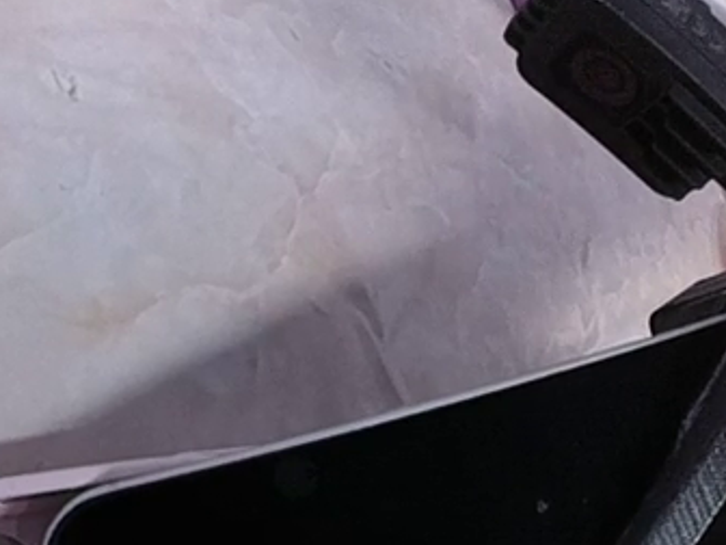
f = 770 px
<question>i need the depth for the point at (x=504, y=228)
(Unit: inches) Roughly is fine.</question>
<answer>Maybe 9 inches.</answer>
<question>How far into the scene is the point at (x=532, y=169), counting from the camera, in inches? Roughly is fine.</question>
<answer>It's roughly 11 inches from the lens.</answer>
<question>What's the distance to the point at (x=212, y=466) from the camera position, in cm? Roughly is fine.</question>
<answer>About 11 centimeters from the camera.</answer>
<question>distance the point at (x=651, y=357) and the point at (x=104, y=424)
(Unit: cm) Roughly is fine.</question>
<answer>That's roughly 10 centimeters.</answer>
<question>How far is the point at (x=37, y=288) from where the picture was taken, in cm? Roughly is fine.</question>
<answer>It's 12 centimeters away.</answer>
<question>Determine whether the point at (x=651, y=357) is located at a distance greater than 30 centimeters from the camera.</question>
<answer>no</answer>
